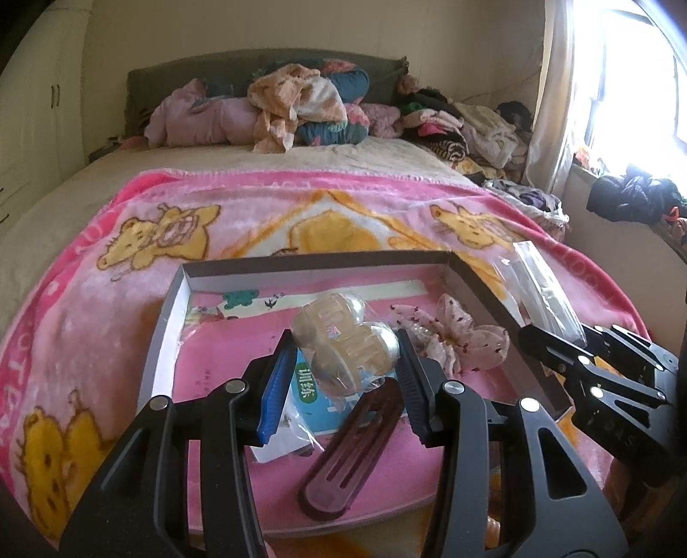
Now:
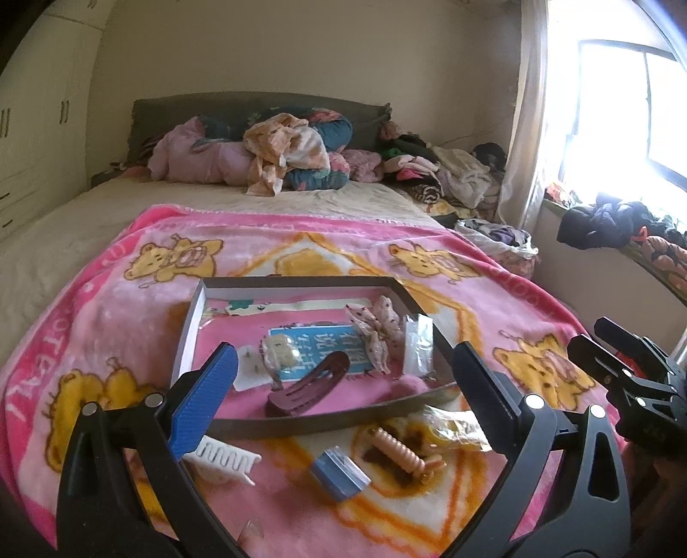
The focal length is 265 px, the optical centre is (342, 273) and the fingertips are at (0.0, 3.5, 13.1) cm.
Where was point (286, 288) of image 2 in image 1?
[304, 271]
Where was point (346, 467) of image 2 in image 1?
out of view
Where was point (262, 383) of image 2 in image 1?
[290, 449]
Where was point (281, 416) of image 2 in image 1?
[324, 522]
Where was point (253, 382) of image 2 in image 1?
[279, 448]
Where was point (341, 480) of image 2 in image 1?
out of view
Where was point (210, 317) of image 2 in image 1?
[196, 322]
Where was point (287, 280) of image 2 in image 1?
[306, 260]
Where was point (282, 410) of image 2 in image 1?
[324, 513]
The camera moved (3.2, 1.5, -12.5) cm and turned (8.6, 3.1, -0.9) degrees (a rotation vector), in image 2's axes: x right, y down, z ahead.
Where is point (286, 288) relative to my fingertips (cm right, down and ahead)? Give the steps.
Same point in image 1: (304, 271)
Lens distortion: small
With the camera's turn undone = (304, 271) rotated by (-8.6, -3.1, 0.9) degrees = (288, 310)
Shift in y = 310 − 288 = 22 px
Pixels from centre = 310 − 273 = 37 px
Depth = (focal length × move down − pixels from centre × move ahead) / shift = (265 × 1.5 − 37 × (-12.5)) / 22 = (397.5 − (-462.5)) / 22 = 860 / 22 = 39.1 cm
Right of the camera ≈ -8.4 cm
Down from the camera ≈ 2.3 cm
Offset = (right, down, depth) − fingertips = (-8.4, 2.3, 39.1) − (0.0, 3.5, 13.1) = (-8.4, -1.2, 26.0) cm
Is that point where the fingertips would close? no
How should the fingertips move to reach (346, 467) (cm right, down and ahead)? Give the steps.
Same point in image 1: out of view, so can't triangulate
Estimated depth ≈ 15.9 cm
Right of the camera ≈ 0.3 cm
Down from the camera ≈ 14.5 cm
Offset = (right, down, depth) − fingertips = (0.3, 14.5, 15.9) − (0.0, 3.5, 13.1) = (0.3, 11.0, 2.8) cm
Is that point where the fingertips would close? no
